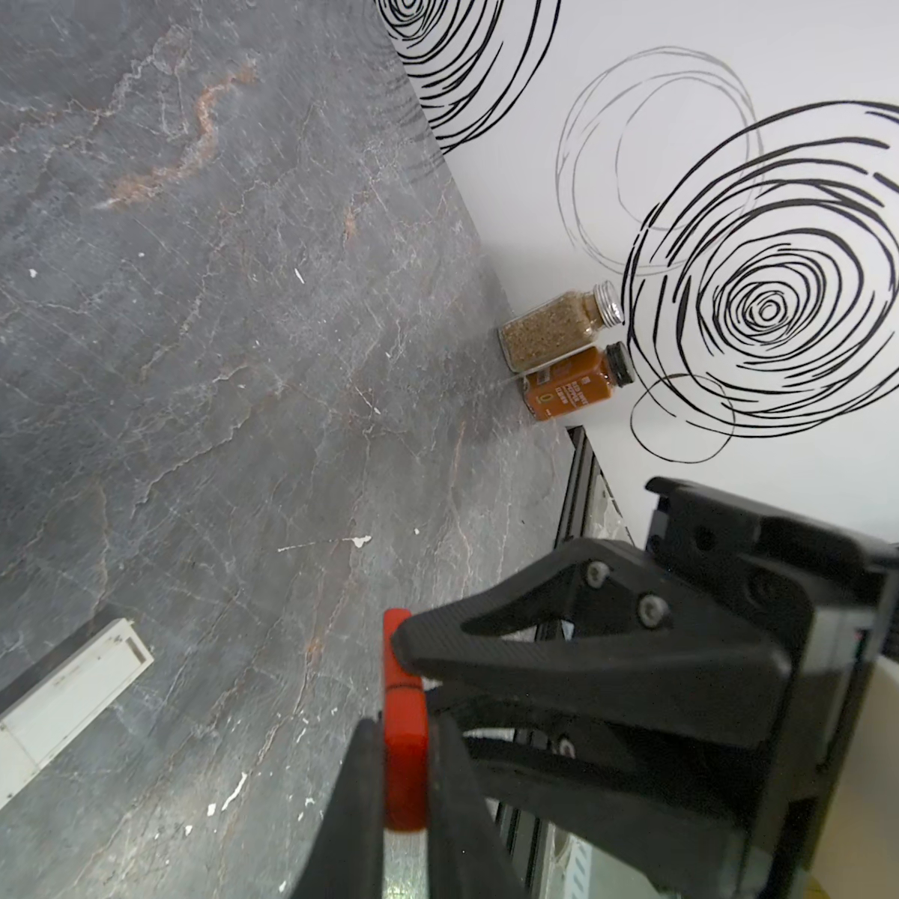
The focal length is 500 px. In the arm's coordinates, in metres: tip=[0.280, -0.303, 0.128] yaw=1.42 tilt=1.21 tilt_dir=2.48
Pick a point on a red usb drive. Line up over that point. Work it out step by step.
Red usb drive: at (402, 778)
Spot straight below the gripper: (100, 738)
Gap right in the picture ≈ -0.007 m, after correcting for the viewing angle (in raw pixels, the point is right of the landing spot)
Gap up in the picture ≈ -0.005 m
Picture right, in the arm's axes = (cos(yaw), sin(yaw)) = (cos(1.42), sin(1.42)) = (0.150, 0.989)
Picture up, in the arm's axes = (-sin(yaw), cos(yaw)) = (-0.989, 0.150)
Move = gap right * picture right + gap up * picture up = -0.007 * (0.150, 0.989) + (-0.005) * (-0.989, 0.150) = (0.004, -0.008) m
Goal = tip + move = (0.280, -0.303) + (0.004, -0.008) = (0.284, -0.311) m
Length of the move = sqrt(0.004^2 + (-0.008)^2) = 0.009 m
Lined up to begin with (within 0.02 m)? 0.009 < 0.02, so yes
